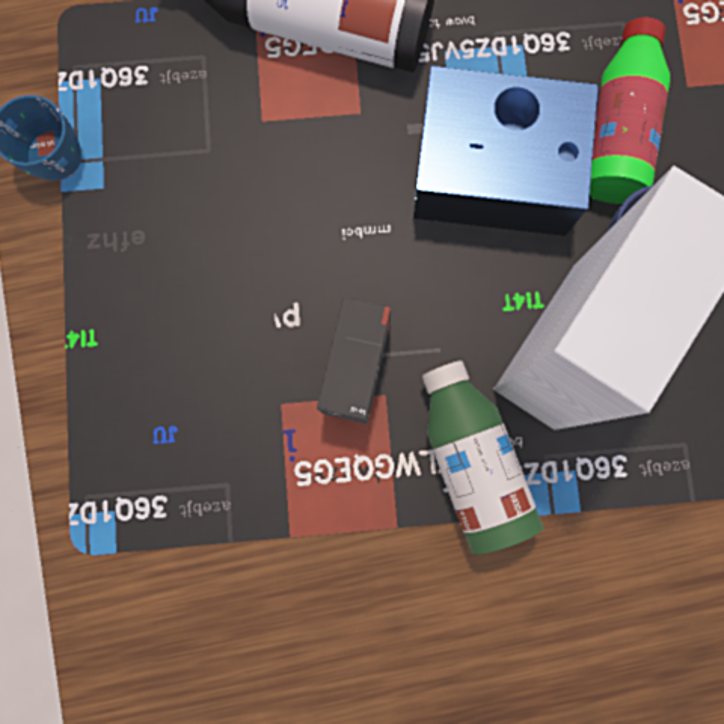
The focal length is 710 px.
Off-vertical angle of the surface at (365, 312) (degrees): 90
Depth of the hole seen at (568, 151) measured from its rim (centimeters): 1.1
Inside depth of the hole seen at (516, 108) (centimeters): 3.8
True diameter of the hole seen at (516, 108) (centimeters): 3.2
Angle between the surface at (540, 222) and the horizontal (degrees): 90
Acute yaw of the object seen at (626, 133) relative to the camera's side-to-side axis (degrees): 78
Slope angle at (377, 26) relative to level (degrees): 47
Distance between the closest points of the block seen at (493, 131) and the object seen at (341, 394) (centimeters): 8.3
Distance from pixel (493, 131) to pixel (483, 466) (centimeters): 22.7
